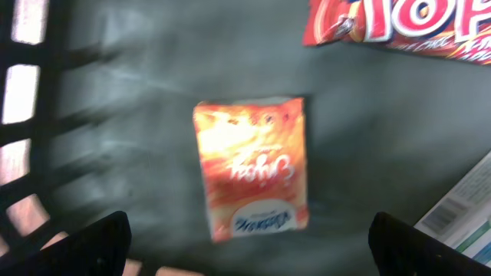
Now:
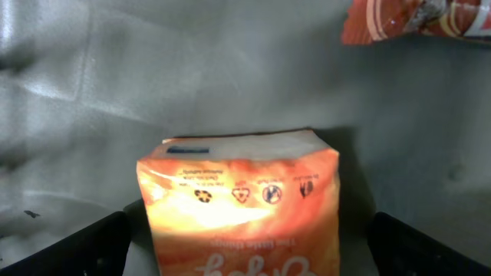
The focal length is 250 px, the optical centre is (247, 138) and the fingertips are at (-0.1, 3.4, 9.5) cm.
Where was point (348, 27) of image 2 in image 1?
[305, 36]
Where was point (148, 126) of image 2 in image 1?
[188, 96]
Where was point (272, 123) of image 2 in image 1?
[265, 92]
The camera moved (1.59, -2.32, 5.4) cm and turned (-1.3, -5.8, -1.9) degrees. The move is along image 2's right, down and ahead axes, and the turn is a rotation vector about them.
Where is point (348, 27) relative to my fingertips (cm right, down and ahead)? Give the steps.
In image 1: (305, 36)
Lens distortion: small
Without the rotation = (305, 36) rotated by (1.3, 5.8, 1.9) degrees = (337, 29)
Parallax in x = 337 - 348 = -11 px
Pixels from centre = 337 - 247 = 90 px
Depth = (focal length · move right - pixels from centre · move ahead) / parallax = (250 · 1.59 - 90 · 5.4) / (-11) = (397.5 - 486) / (-11) = -88.5 / (-11) = 8.0 cm
Right of the camera = (x - centre x) · depth / focal length = (348 - 247) · 8.0 / 250 = 3.2 cm
Down from the camera = (y - centre y) · depth / focal length = (27 - 138) · 8.0 / 250 = -3.6 cm
From the fingertips = (right, down, depth) - fingertips = (3.2, -3.6, 8.0) - (-0.1, 3.4, 9.5) = (3.3, -7.0, -1.5) cm
Would closing now pinch that exact spot? no
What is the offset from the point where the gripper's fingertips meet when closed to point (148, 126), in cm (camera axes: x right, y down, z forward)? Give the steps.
In image 1: (188, 96)
Lens distortion: small
Without the rotation = (188, 96) rotated by (1.3, 5.8, 1.9) degrees = (215, 89)
Parallax in x = 215 - 148 = 67 px
Pixels from centre = 215 - 247 = -32 px
Depth = (focal length · move right - pixels from centre · move ahead) / parallax = (250 · 1.59 - (-32) · 5.4) / 67 = (397.5 - (-172.8)) / 67 = 570.3 / 67 = 8.5 cm
Right of the camera = (x - centre x) · depth / focal length = (148 - 247) · 8.5 / 250 = -3.4 cm
Down from the camera = (y - centre y) · depth / focal length = (126 - 138) · 8.5 / 250 = -0.4 cm
From the fingertips = (right, down, depth) - fingertips = (-3.4, -0.4, 8.5) - (-0.1, 3.4, 9.5) = (-3.3, -3.8, -1.0) cm
Would closing now pinch that exact spot? no
